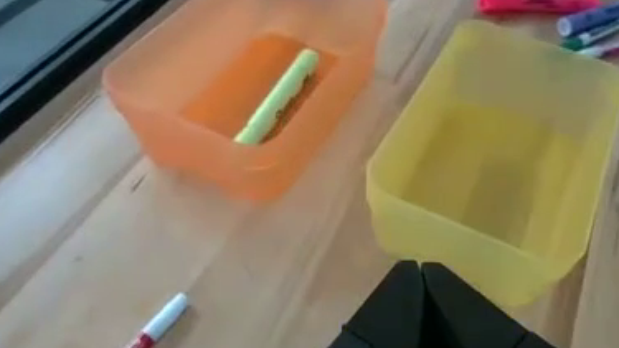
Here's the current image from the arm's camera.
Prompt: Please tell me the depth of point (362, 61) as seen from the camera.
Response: 16 inches, roughly.

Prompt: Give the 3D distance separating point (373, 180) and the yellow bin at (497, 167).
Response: It's about 5 inches.

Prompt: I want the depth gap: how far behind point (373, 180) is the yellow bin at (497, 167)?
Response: Roughly 3 inches.

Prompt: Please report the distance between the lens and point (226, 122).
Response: 16 inches or so.

